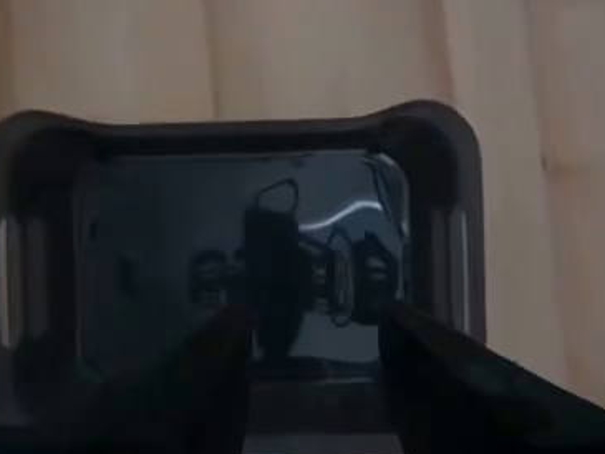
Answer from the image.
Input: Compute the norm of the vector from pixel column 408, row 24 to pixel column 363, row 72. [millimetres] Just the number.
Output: 40
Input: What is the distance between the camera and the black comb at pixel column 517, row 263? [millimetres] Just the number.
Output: black comb not visible
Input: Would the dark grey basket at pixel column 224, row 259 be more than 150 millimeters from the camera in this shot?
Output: yes
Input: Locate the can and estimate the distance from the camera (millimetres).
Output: can not found
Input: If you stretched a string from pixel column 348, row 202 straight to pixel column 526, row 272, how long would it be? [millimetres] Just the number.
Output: 113
